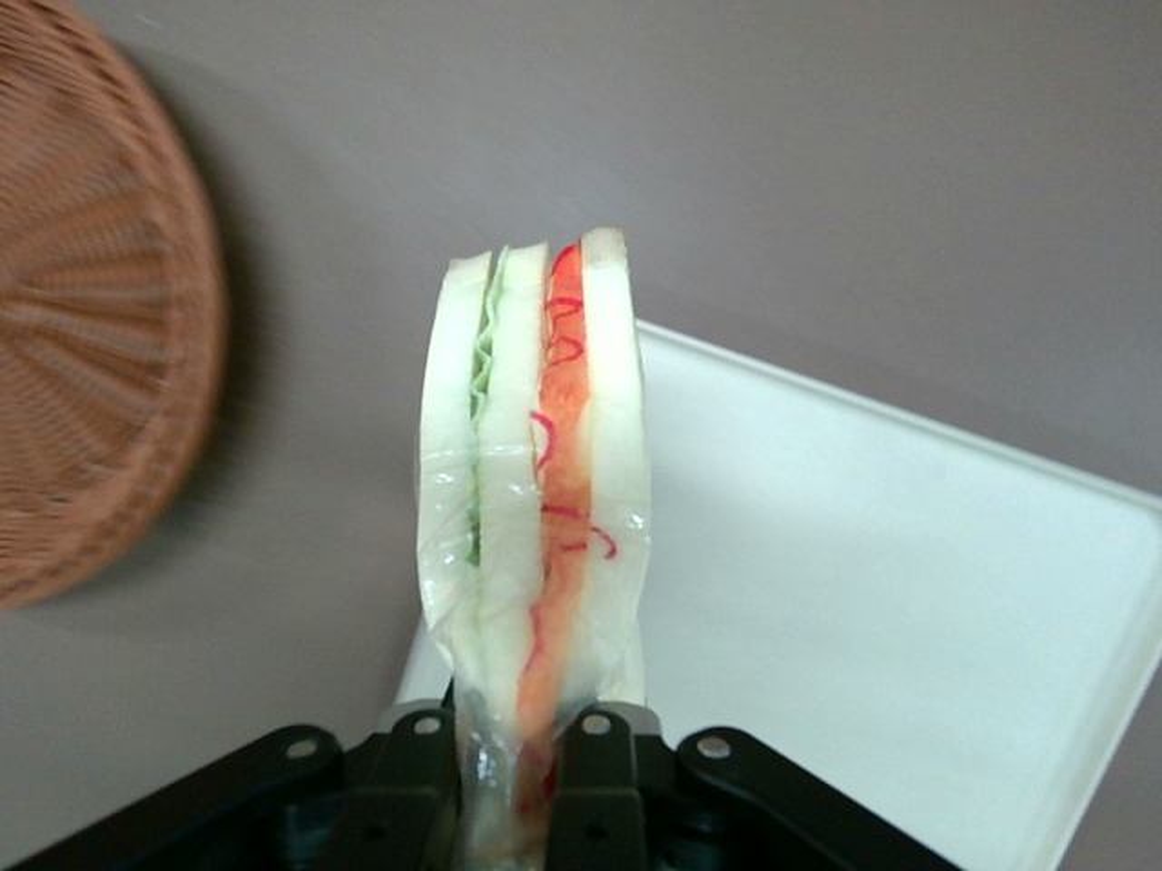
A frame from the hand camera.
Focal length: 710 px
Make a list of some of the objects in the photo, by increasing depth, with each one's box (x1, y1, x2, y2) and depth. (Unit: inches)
1. brown wicker basket: [0, 0, 225, 608]; 13.0 in
2. white rectangular tray: [641, 325, 1162, 871]; 14.9 in

